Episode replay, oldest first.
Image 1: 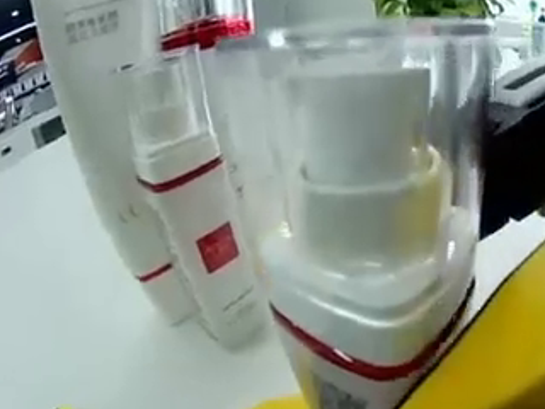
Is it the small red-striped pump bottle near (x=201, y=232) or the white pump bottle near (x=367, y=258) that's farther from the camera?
the small red-striped pump bottle
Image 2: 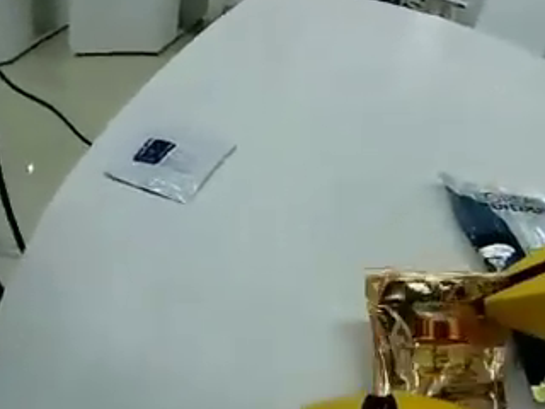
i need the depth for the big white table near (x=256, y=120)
approximately 0.256 m
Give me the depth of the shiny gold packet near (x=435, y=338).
approximately 0.114 m
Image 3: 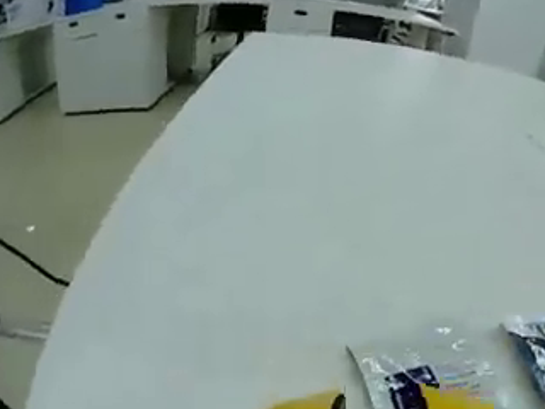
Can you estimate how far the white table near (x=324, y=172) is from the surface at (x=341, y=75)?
approximately 0.305 m
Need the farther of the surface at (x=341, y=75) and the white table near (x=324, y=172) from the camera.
the surface at (x=341, y=75)
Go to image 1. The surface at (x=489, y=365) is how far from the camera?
approximately 0.033 m
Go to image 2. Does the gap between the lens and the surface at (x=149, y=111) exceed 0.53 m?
nope
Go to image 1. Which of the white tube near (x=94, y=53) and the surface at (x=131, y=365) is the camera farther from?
the surface at (x=131, y=365)
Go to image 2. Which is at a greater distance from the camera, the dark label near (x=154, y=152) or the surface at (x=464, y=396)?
the dark label near (x=154, y=152)
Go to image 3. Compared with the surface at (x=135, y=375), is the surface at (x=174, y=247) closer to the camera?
nope
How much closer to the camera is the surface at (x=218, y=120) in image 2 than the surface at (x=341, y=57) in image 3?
0.384 m
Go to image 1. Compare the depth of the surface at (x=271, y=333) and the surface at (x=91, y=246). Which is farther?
the surface at (x=91, y=246)
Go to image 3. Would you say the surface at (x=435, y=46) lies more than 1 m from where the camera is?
yep
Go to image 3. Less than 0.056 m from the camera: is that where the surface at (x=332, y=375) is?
nope
